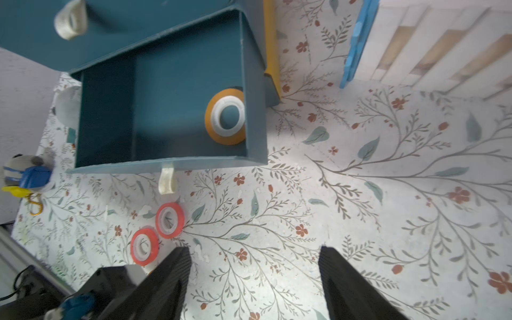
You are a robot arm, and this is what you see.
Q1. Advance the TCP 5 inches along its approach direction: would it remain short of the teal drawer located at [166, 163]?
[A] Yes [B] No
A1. B

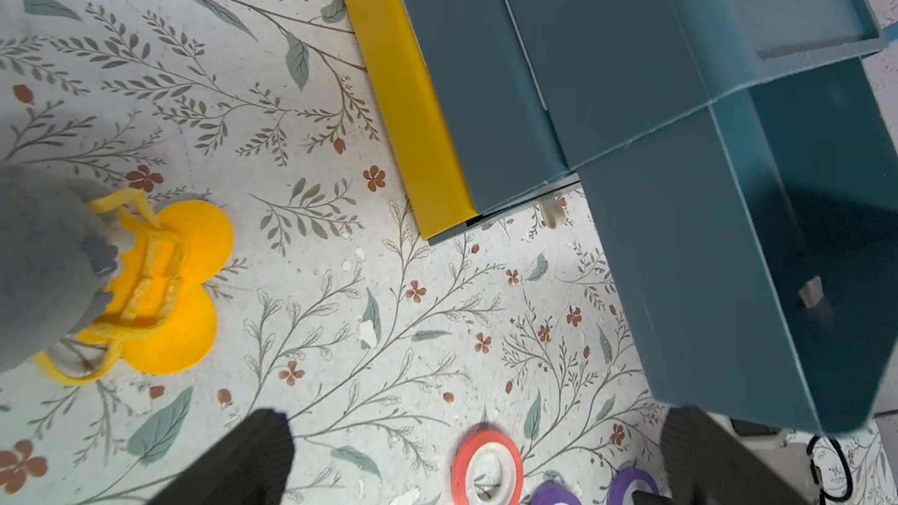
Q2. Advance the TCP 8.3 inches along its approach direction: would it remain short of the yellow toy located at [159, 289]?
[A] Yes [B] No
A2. B

